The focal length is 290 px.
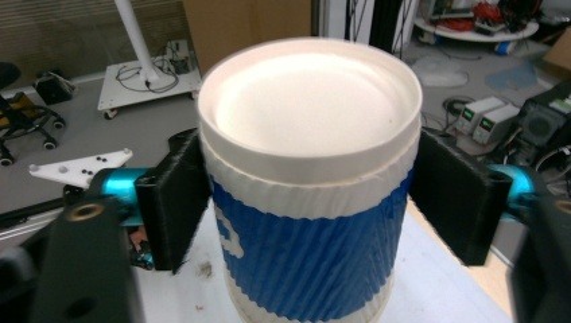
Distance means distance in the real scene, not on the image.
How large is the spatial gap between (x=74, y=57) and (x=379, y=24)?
218.8 centimetres

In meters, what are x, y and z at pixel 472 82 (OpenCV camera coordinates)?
(1.302, -0.546, 2.031)

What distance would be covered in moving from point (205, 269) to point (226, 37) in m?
1.64

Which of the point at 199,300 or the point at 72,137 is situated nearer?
the point at 199,300

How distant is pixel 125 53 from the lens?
7.504 feet

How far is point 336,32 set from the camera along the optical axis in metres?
2.01

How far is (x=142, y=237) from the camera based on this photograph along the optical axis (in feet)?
1.01

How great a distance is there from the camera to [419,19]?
100.98 inches

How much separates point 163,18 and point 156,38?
6.35 inches

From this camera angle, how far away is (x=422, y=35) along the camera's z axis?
2580 millimetres

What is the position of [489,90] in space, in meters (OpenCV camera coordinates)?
(1.366, -0.469, 1.946)

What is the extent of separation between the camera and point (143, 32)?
2.19m

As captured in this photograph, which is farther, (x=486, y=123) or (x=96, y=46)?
(x=96, y=46)

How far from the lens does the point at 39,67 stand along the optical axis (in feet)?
6.96

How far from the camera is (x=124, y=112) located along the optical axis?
193.0 centimetres

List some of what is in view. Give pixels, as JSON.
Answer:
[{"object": "blue cup", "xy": [310, 229]}]

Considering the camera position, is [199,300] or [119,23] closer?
[199,300]

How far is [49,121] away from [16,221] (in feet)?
2.58
